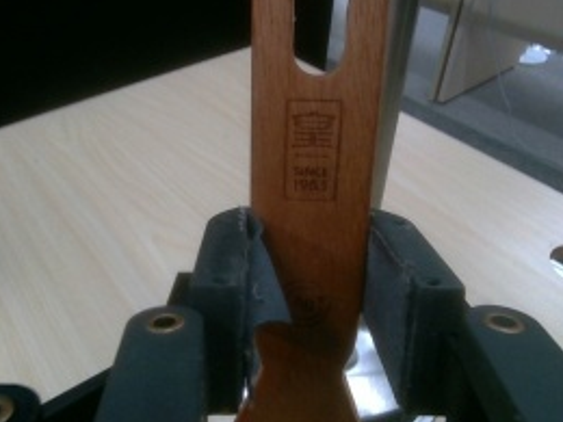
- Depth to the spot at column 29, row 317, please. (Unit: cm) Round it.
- 36 centimetres.
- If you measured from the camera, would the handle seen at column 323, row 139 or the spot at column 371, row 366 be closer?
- The handle seen at column 323, row 139.
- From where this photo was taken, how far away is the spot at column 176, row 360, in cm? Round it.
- 6 centimetres.
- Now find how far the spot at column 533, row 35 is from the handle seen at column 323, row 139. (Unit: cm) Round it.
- 168 centimetres.
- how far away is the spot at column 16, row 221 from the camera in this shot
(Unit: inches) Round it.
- 17 inches.
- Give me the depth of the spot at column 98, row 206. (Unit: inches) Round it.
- 18 inches.
